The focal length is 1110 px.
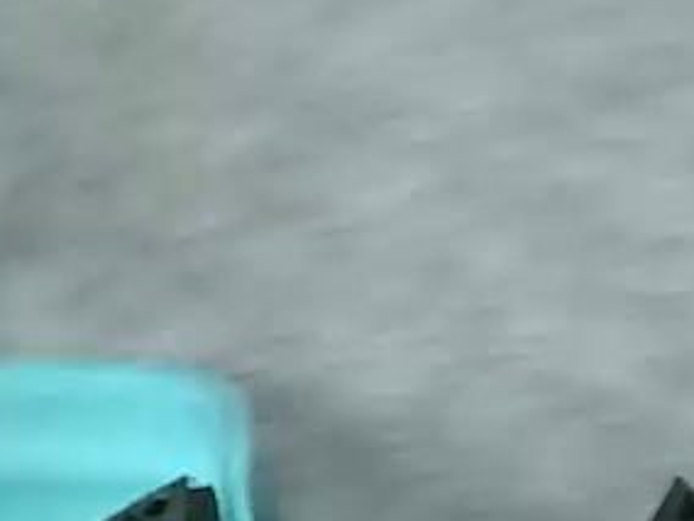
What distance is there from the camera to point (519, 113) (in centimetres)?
16.0

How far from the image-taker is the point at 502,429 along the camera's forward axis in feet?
0.520

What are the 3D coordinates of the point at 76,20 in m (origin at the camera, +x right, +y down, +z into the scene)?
(-0.038, -0.033, 0.157)

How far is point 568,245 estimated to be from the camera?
0.160 metres

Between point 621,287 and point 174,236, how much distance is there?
6.4 centimetres

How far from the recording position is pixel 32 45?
15.7 centimetres

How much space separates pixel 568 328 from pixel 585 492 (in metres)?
0.024

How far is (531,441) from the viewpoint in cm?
15.9

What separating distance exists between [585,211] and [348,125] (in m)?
0.035

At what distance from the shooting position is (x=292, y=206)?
0.158m

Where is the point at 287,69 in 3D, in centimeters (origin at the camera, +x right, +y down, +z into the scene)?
(-0.8, -2.7, 15.9)

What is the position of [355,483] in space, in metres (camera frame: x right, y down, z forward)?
(0.001, 0.032, 0.157)

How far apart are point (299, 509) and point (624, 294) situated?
0.055 meters

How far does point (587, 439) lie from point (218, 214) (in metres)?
0.061

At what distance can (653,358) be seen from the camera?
6.29 inches

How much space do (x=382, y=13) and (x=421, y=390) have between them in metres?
0.053

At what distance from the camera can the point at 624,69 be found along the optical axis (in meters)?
0.161

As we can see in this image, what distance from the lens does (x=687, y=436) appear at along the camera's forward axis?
6.29 inches
